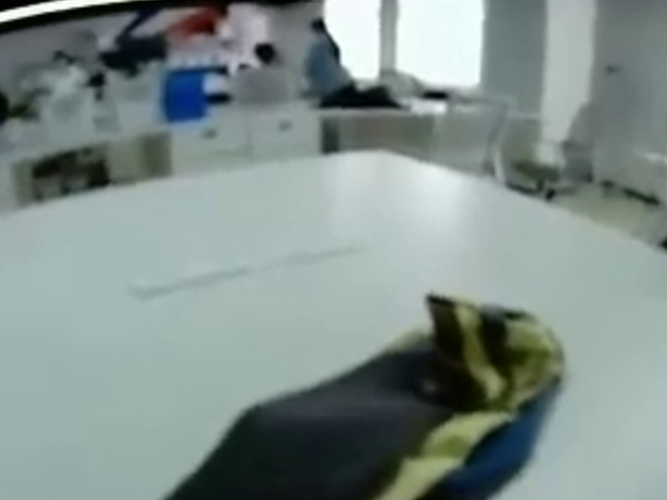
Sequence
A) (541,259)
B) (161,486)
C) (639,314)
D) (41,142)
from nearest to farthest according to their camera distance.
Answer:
1. (161,486)
2. (639,314)
3. (541,259)
4. (41,142)

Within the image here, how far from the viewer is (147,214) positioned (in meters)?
0.817

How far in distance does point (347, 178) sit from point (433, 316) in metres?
0.737

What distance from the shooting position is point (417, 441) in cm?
26.0

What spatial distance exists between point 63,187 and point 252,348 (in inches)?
181.42

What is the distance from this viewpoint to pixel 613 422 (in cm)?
31.4

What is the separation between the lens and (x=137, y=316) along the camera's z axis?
470mm

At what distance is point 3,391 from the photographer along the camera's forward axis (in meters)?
0.349

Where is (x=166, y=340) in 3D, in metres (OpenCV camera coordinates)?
(-0.149, 0.076, 0.429)

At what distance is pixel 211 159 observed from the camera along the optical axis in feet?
7.905

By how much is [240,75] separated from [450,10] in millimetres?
2771

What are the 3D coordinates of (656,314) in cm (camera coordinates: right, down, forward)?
(35.8, 5.6, 48.2)

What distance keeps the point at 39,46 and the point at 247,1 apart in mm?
2696

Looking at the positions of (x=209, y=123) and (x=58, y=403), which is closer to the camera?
(x=58, y=403)

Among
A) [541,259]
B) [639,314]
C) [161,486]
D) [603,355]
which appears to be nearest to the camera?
[161,486]

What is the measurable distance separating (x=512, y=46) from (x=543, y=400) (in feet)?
15.121

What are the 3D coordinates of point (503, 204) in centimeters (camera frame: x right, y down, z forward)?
(30.6, -9.0, 89.2)

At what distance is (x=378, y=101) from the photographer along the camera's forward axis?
2.931 m

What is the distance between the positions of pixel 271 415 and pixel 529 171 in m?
3.550

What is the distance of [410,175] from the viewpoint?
107.6 centimetres

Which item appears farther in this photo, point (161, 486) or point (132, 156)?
point (132, 156)

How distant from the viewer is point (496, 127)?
2726 mm

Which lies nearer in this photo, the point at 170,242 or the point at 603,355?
the point at 603,355
